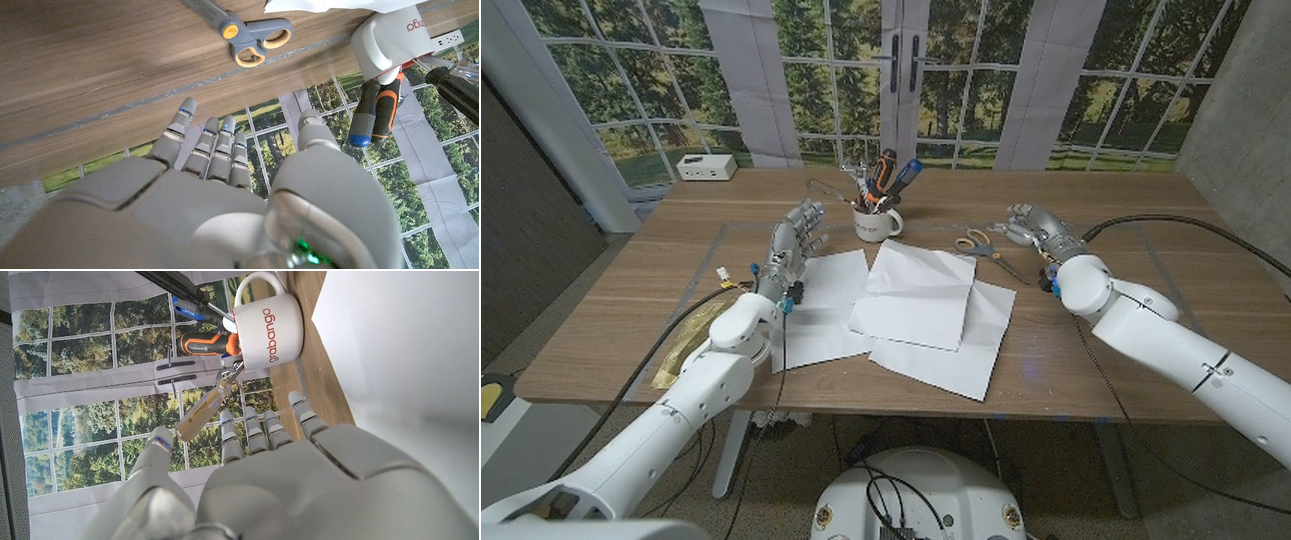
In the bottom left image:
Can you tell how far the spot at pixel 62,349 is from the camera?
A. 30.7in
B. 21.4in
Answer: B
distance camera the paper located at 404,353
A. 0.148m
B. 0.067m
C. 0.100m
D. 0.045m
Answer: C
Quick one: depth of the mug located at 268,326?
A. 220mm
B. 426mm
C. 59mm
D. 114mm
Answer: A
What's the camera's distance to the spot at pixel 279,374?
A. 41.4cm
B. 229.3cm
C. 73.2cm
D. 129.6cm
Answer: A
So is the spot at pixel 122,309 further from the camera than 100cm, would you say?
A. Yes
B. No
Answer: B
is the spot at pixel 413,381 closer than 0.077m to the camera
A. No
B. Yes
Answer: A
